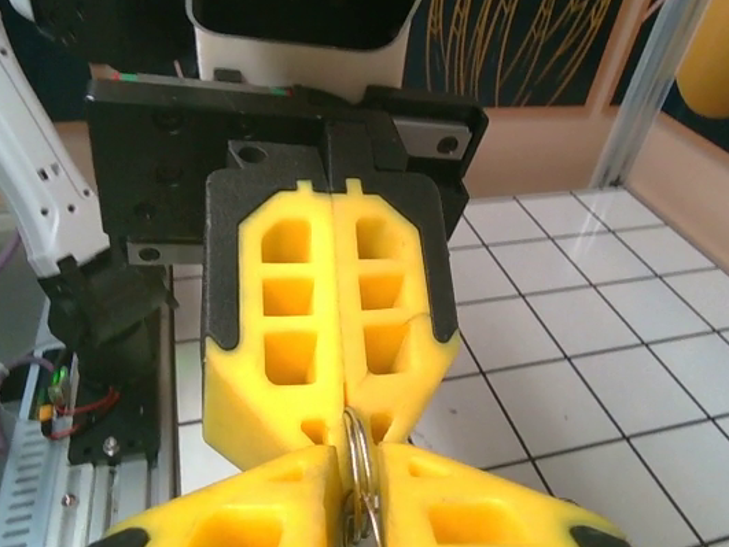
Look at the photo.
I want to know how far the spot at (43,329) is from the camera. In millimeters, please. Don't use digits. five hundred thirty-seven millimetres
Say how far the spot at (43,329) is from the spot at (111,181). In millimeters, please. Don't use digits. four hundred ninety-six millimetres
For this image, determine the depth of the spot at (597,108). In millimeters, please. Don't use digits. eight hundred sixty millimetres
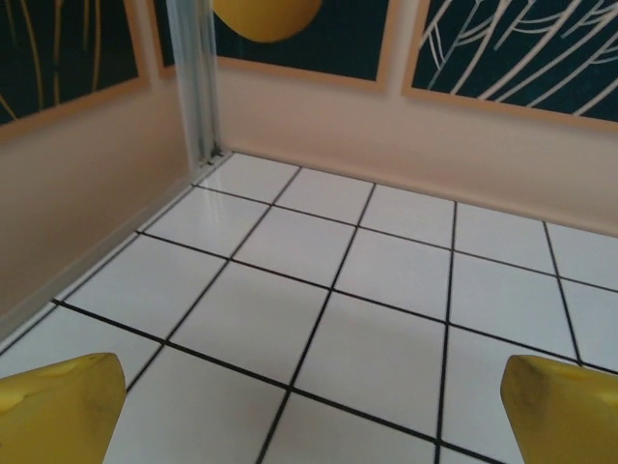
I want to know how far the spot at (449,257) is from the camera. In millimeters, please. Don't use digits. three hundred seventy-nine millimetres
Say how far the spot at (342,37) is from the spot at (601,22). In millimeters, please. Don't use digits. two hundred fifty-two millimetres
For this image, determine the depth of the spot at (601,22). In millimeters, please. Don't use digits. three hundred fifty-seven millimetres
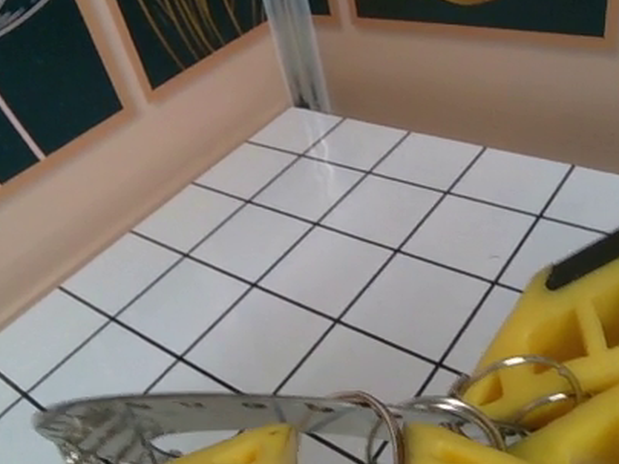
I want to know how far the spot at (590,331) is from the camera. In millimeters, please. Don't use digits. one hundred seven millimetres
Say how far the spot at (530,195) is from the spot at (187,319). In millimeters, please. Don't use digits. three hundred fifty-nine millimetres
For this image, determine the depth of the spot at (9,164). In millimeters, please. Don't use digits. six hundred fourteen millimetres
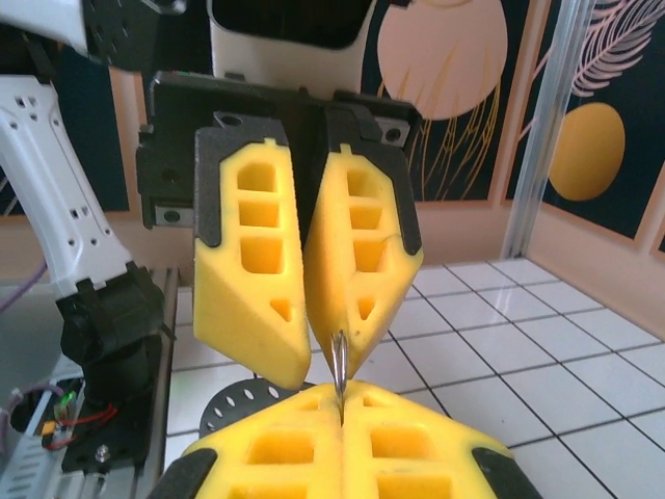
I want to know how far the spot at (185,349) is from the camera. In millimeters, please. Don't use digits. five hundred thirty-six millimetres
Say how far the spot at (333,271) is from the spot at (185,349). In millimeters, please. Don't use digits. four hundred eighty-three millimetres
For this image, determine the depth of the spot at (471,318). In millimeters, please. Don't use digits. six hundred forty-three millimetres
